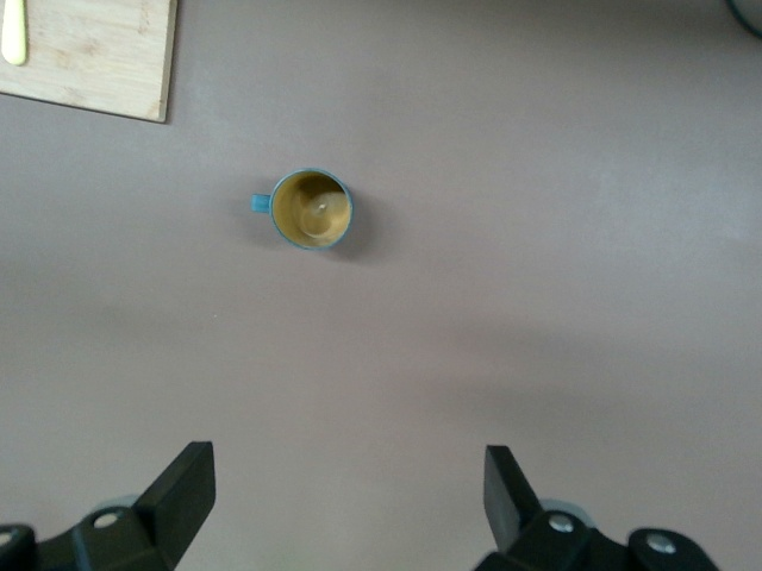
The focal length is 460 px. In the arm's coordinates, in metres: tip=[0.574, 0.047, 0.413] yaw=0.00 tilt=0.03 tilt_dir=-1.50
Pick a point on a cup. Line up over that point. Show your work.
Cup: at (307, 205)
Going straight down, the gripper lands at: (371, 285)
Offset right in the picture ≈ -0.073 m
Offset up in the picture ≈ 0.100 m
Picture right, in the arm's axes = (cos(yaw), sin(yaw)) = (cos(0.00), sin(0.00)) = (1.000, 0.000)
Picture up, in the arm's axes = (-sin(yaw), cos(yaw)) = (0.000, 1.000)
Move = offset right · picture right + offset up · picture up = -0.073 · (1.000, 0.000) + 0.100 · (0.000, 1.000) = (-0.073, 0.100) m
Target = tip + move = (0.574, 0.047) + (-0.073, 0.100) = (0.501, 0.147) m
Distance to move = √((-0.073)² + 0.100²) = 0.124 m
Already lined up (within 0.02 m)? 0.124 ≥ 0.02, so no
